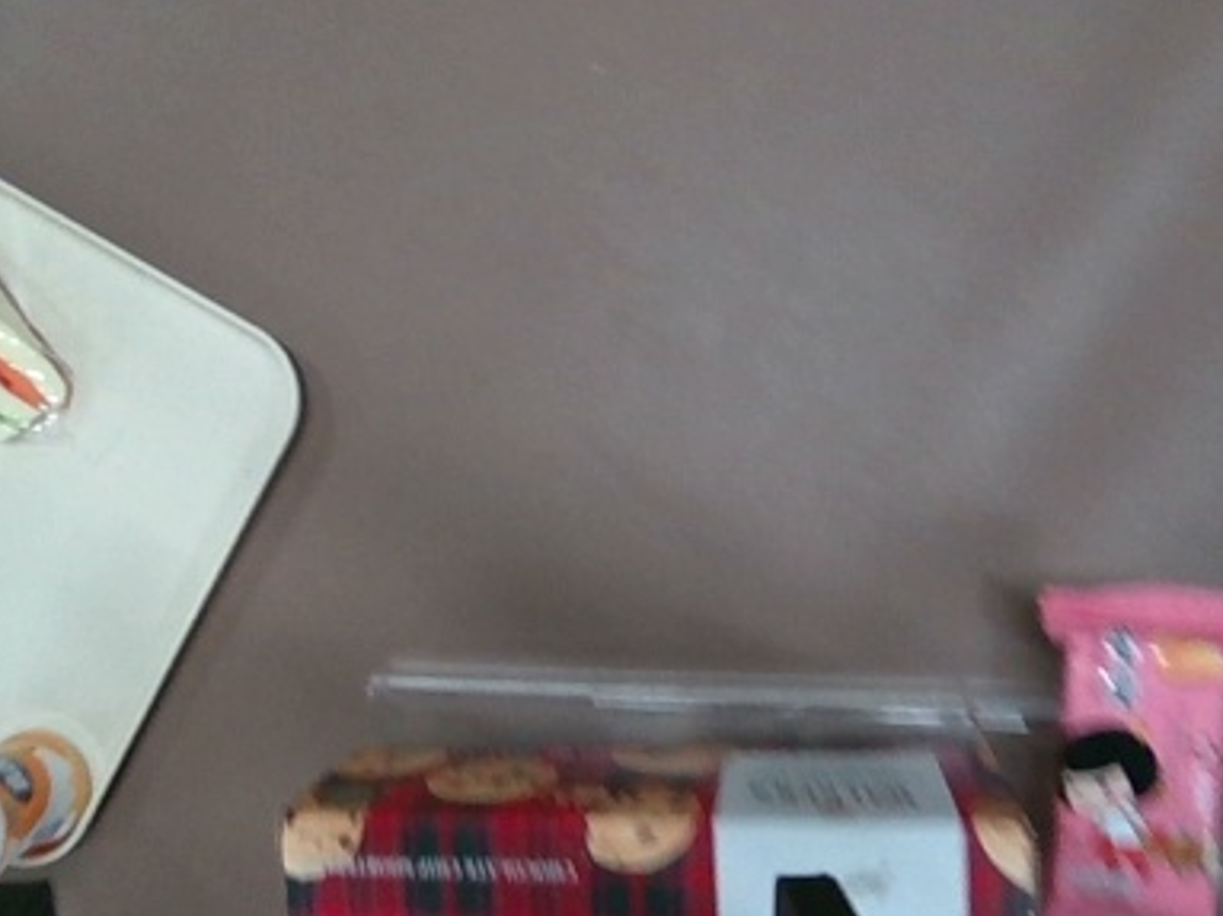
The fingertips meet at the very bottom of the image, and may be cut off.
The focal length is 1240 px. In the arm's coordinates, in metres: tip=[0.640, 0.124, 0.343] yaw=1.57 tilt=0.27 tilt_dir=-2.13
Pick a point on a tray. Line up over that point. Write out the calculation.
Tray: pixel (126, 544)
Going straight down, the gripper lands at: (686, 607)
Offset right in the picture ≈ -0.246 m
Offset up in the picture ≈ 0.028 m
Picture right, in the arm's axes = (cos(yaw), sin(yaw)) = (cos(1.57), sin(1.57)) = (0.001, 1.000)
Picture up, in the arm's axes = (-sin(yaw), cos(yaw)) = (-1.000, 0.001)
Move = offset right × picture right + offset up × picture up = -0.246 × (0.001, 1.000) + 0.028 × (-1.000, 0.001) = (-0.028, -0.246) m
New position = tip + move = (0.640, 0.124) + (-0.028, -0.246) = (0.612, -0.122) m
Distance to move = √((-0.028)² + (-0.246)²) = 0.248 m
Lined up before moving (within 0.02 m)? 0.248 ≥ 0.02, so no
